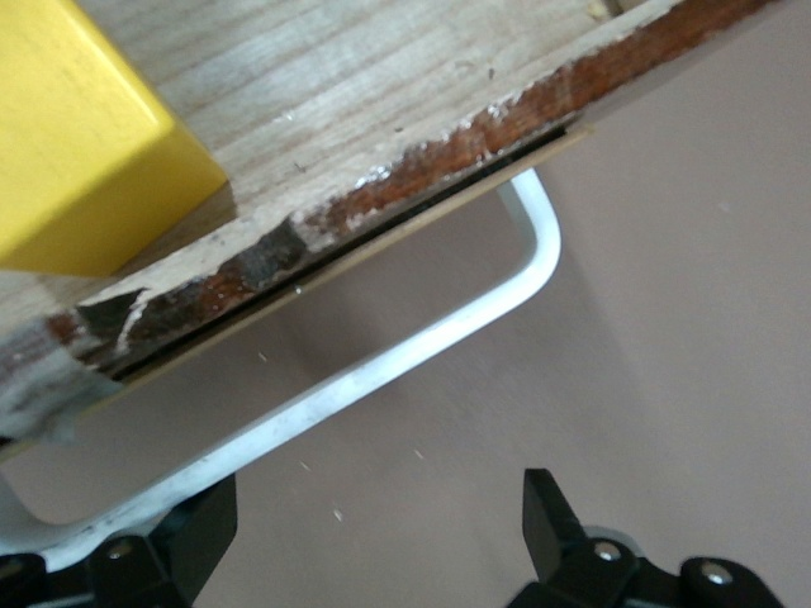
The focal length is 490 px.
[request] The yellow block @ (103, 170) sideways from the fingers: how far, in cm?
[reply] left 5.1 centimetres
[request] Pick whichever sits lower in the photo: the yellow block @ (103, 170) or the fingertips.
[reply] the fingertips
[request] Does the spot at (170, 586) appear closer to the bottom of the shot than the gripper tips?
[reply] yes
